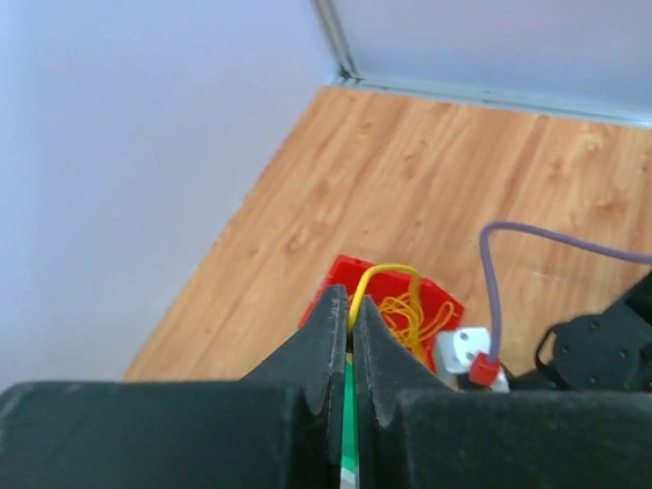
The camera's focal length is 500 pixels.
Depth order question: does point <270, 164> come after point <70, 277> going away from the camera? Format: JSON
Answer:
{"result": true}
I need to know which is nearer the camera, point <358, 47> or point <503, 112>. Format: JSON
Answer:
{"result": "point <503, 112>"}
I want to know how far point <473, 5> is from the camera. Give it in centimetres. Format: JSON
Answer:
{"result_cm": 80.4}
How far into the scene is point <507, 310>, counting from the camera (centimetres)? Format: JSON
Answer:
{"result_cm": 65.7}
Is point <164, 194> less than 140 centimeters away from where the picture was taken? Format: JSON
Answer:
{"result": true}
